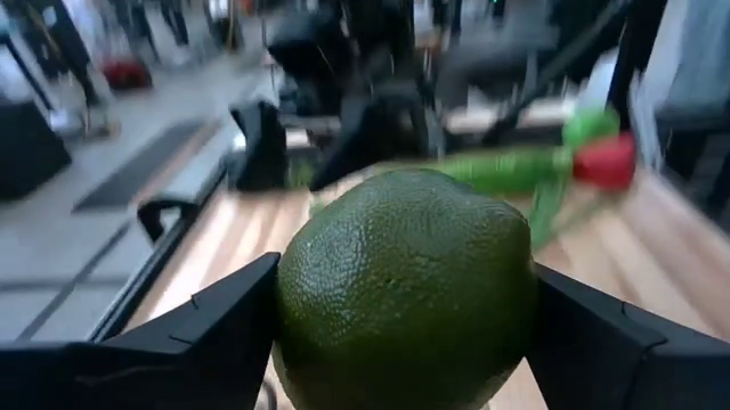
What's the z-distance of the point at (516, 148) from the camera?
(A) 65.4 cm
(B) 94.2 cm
(A)
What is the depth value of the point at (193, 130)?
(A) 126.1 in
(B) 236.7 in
(A)
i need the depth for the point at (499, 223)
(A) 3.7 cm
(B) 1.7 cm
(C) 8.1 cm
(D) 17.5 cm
(C)
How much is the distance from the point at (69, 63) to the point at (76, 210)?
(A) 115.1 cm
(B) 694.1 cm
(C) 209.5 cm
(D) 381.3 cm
(C)
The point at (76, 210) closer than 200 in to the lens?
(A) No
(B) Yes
(B)
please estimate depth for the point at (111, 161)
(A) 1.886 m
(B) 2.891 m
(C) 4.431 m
(B)
